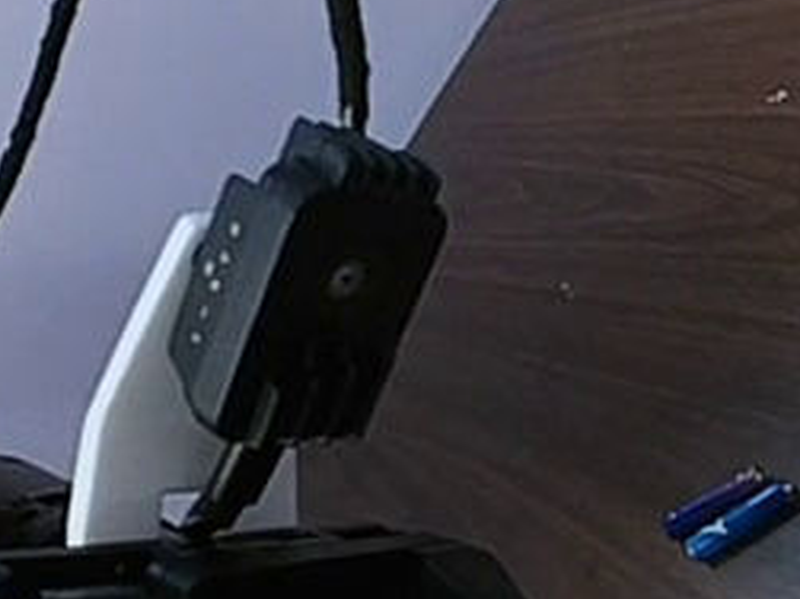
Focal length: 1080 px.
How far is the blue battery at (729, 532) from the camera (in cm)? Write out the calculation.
Actual size ≈ 4.4 cm
Edge pixels: (692, 556), (798, 490)
Size in the image = sqrt((798 - 692)^2 + (556 - 490)^2) = 125 px
Depth = focal length * actual size / size in the image = 1080 * 4.4 / 125 = 38.0 cm
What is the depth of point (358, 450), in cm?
59.9
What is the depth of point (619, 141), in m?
0.576
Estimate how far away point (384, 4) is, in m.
0.836
